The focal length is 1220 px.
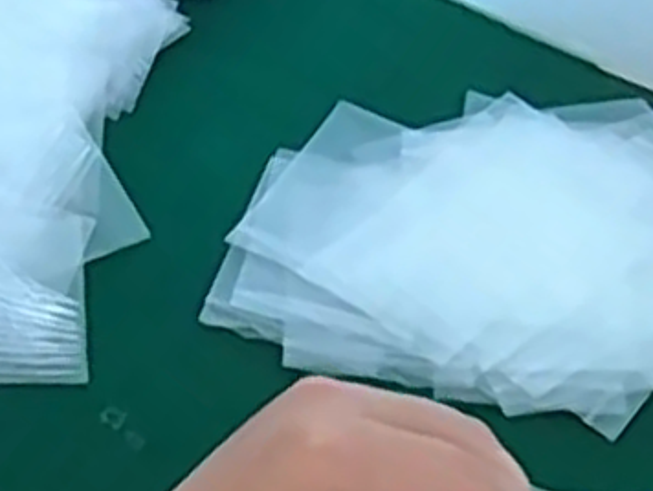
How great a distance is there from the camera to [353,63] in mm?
686

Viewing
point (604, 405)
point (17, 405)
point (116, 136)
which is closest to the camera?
point (17, 405)

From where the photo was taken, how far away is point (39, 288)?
516mm

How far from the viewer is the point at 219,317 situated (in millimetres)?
529

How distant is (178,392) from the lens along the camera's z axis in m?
0.501

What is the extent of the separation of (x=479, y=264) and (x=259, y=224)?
10.2 cm

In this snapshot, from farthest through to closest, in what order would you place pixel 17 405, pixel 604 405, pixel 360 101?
1. pixel 360 101
2. pixel 604 405
3. pixel 17 405

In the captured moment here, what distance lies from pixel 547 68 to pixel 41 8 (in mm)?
284

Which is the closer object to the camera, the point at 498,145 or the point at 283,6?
the point at 498,145

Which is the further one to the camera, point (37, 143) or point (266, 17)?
point (266, 17)

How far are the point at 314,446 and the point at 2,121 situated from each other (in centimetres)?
30.6

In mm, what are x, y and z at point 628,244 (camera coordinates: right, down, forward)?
(137, 0, 585)

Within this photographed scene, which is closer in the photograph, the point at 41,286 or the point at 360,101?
the point at 41,286

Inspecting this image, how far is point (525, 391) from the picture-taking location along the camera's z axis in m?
0.525

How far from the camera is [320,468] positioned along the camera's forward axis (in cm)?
31.6

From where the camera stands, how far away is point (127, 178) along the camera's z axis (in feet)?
1.880

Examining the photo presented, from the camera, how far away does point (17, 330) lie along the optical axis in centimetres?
50.1

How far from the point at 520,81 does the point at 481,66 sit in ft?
0.074

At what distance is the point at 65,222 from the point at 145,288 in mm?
48

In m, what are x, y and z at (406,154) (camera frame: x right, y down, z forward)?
(0.039, -0.045, 0.619)

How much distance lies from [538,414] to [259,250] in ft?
0.467

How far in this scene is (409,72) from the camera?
0.687m

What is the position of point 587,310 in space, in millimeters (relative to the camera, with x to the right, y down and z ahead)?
(113, 29, 555)
